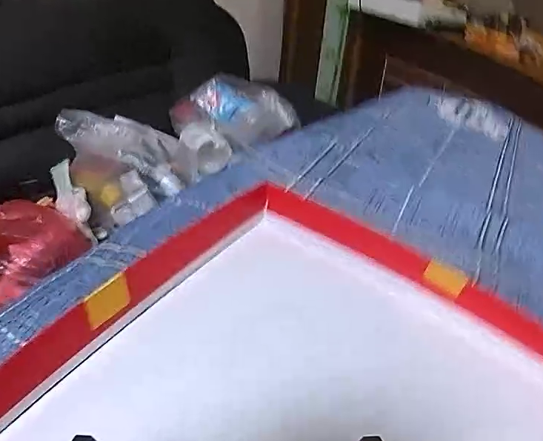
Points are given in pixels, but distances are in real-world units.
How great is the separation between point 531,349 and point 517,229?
0.16 m

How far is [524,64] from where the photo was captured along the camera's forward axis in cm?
78.5

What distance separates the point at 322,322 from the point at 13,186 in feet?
2.55

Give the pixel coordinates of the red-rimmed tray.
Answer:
[389,238]

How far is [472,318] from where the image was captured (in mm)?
235

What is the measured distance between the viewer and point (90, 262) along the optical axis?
0.23 metres

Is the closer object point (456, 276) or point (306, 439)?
point (306, 439)

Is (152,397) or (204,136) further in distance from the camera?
(204,136)

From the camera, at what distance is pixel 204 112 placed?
88.1 cm

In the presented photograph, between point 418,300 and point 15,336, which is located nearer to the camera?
point 15,336

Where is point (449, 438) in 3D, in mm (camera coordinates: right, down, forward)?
(81, 91, 174)

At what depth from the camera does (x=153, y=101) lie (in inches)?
40.12

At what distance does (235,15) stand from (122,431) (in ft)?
4.60

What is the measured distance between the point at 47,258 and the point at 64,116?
0.29m

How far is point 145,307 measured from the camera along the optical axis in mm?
207

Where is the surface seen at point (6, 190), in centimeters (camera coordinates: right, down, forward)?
(-50.4, -8.0, 77.9)

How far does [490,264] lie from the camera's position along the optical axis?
0.30 m

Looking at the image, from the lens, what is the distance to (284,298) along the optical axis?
0.23 m
